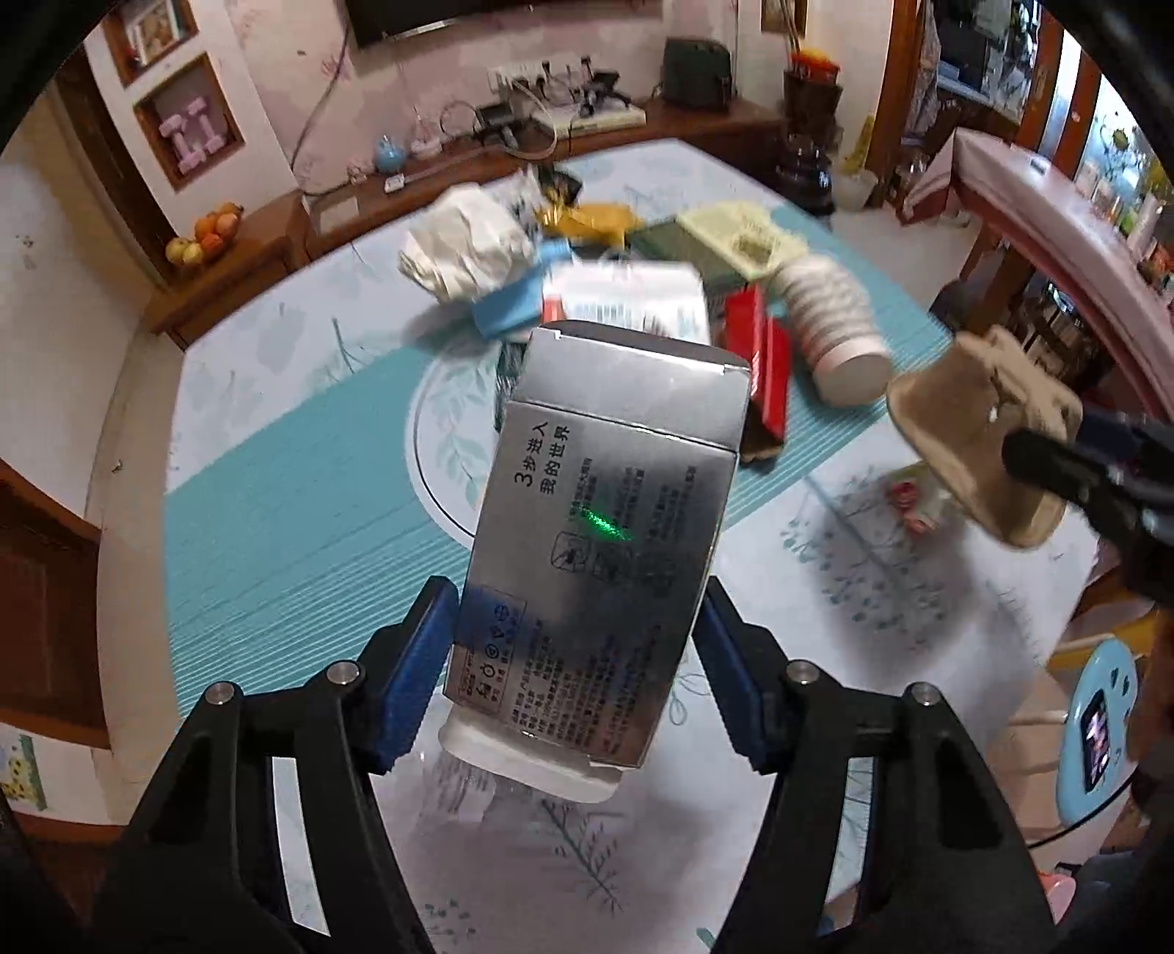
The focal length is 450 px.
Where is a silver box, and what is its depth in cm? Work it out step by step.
Pixel: (621, 432)
Edges: (481, 512), (708, 568)
Apparent span = sqrt((708 - 481)^2 + (568 - 512)^2) = 234 px
Physical span ≈ 5.2 cm
Distance from the camera = focal length * physical span / apparent span = 450 * 5.2 / 234 = 10.0 cm
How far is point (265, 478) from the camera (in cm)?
26.9
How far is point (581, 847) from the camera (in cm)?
14.9
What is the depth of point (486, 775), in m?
0.170
